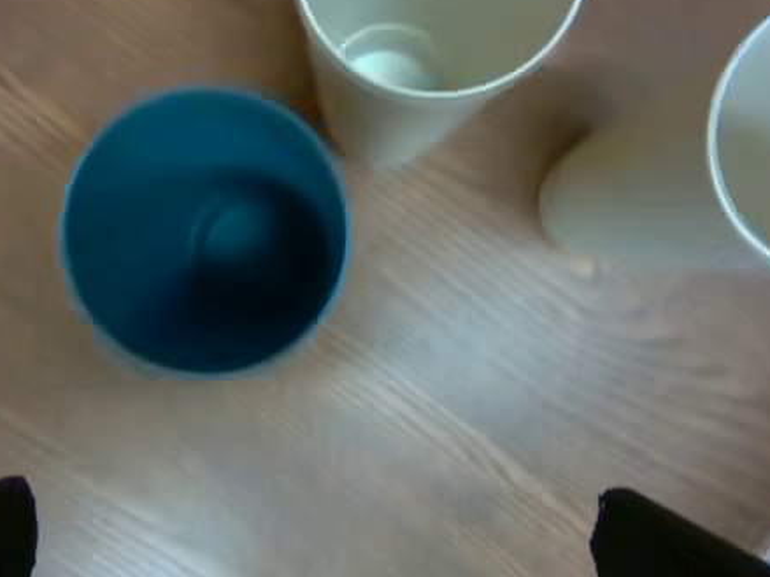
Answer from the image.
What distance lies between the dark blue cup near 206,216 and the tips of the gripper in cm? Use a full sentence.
From the fingertips, the distance to the dark blue cup near 206,216 comes to 24.9 cm.
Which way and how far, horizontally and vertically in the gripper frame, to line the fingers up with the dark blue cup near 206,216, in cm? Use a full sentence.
The alignment correction needed for the dark blue cup near 206,216 in the tool frame is 6.4 cm to the left and 2.4 cm down.
